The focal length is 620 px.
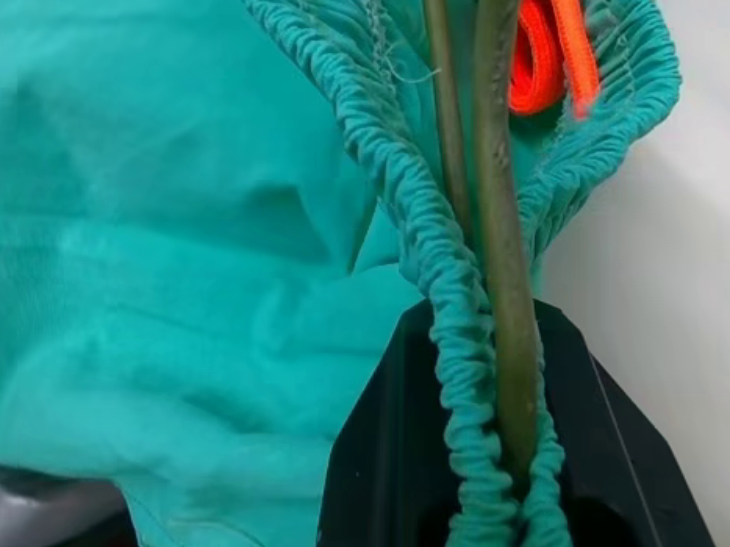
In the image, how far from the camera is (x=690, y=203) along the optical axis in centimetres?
16.5

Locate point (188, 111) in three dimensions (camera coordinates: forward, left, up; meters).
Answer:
(0.122, 0.034, 0.032)

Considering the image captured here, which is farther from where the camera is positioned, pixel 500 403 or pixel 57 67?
pixel 57 67

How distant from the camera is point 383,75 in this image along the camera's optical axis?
0.319 feet

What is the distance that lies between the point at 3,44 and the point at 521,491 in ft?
0.425

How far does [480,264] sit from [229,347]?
64 millimetres

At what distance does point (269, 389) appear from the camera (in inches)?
4.54

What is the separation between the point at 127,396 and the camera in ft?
0.380

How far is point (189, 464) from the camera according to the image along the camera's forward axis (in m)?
0.112

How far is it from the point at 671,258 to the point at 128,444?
5.52 inches

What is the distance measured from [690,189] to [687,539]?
135mm

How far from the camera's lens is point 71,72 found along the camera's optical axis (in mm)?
123

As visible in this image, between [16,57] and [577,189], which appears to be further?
[16,57]

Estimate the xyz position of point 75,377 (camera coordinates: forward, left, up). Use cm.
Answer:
(11.9, 5.4, -1.9)

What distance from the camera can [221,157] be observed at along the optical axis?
12.1cm

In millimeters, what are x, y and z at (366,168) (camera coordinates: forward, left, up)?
(81, 0, 14)

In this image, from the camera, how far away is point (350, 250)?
124mm

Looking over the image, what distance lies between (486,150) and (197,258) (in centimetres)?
7.3

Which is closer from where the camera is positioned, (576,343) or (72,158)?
(576,343)

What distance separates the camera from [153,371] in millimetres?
117

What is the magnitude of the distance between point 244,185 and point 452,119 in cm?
4.9
